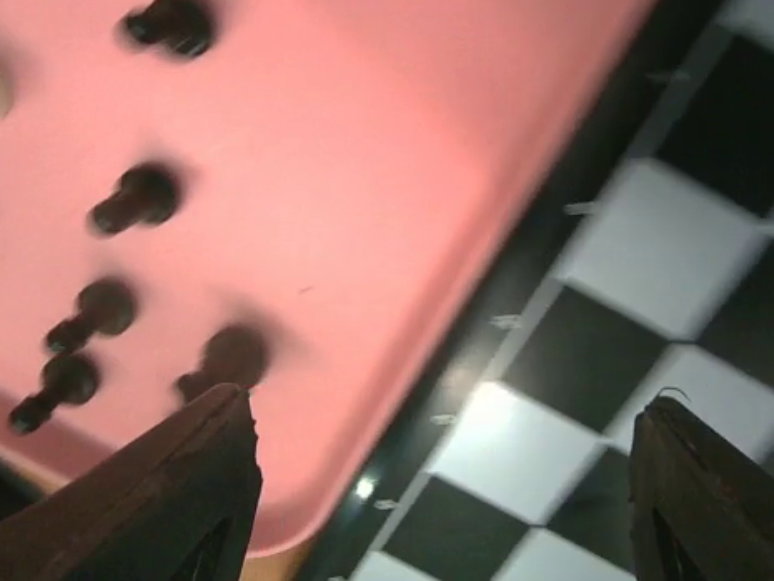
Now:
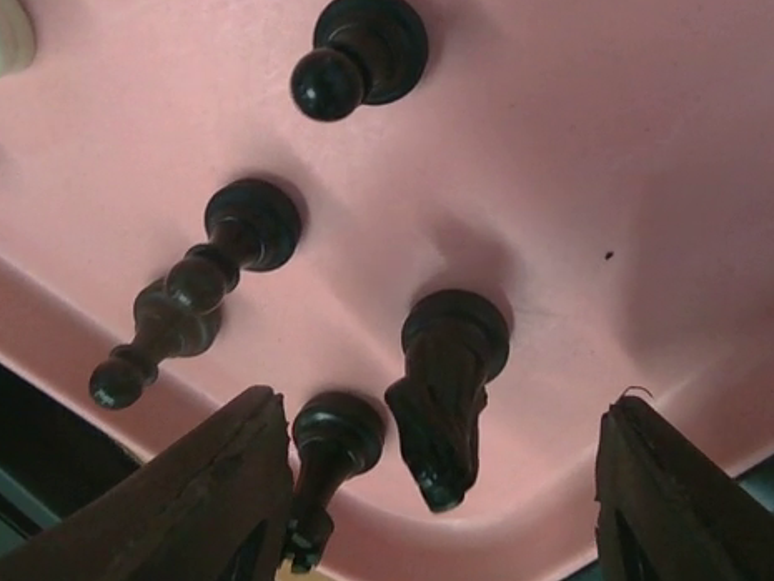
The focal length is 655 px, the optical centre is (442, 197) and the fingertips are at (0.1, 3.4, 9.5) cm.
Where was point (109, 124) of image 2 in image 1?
[15, 262]
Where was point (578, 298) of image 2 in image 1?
[296, 320]
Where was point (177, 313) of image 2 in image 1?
[68, 371]
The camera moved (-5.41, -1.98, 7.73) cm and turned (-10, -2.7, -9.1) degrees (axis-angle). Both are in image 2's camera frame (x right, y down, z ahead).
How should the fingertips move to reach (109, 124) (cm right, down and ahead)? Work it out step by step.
Same point in image 1: (15, 262)
Lens distortion: too large to triangulate
Estimated depth ~ 10.6 cm
Right of the camera = (x - centre x) * depth / focal length = (109 - 442) * 10.6 / 655 = -5.4 cm
Down from the camera = (y - centre y) * depth / focal length = (124 - 197) * 10.6 / 655 = -1.2 cm
Offset = (right, down, depth) - fingertips = (-5.4, -1.2, 10.6) - (0.1, 3.4, 9.5) = (-5.5, -4.6, 1.1) cm
Is that point where the fingertips would close? no
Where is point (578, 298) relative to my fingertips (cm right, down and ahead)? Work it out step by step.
Same point in image 1: (296, 320)
Lens distortion: small
Corrected for the turn = (296, 320) rotated by (10, 2.7, 9.1) degrees = (322, 183)
Shift in x = 322 - 578 = -256 px
Pixels from centre = 322 - 442 = -120 px
Depth = (focal length * move right - pixels from centre * move ahead) / shift = (655 * (-5.41) - (-120) * 7.73) / (-256) = (-3543.55 - (-927.6)) / (-256) = -2615.95 / (-256) = 10.2 cm
Right of the camera = (x - centre x) * depth / focal length = (578 - 442) * 10.2 / 655 = 2.1 cm
Down from the camera = (y - centre y) * depth / focal length = (298 - 197) * 10.2 / 655 = 1.6 cm
Offset = (right, down, depth) - fingertips = (2.1, 1.6, 10.2) - (0.1, 3.4, 9.5) = (2.0, -1.8, 0.7) cm
Is that point where the fingertips would close? maybe
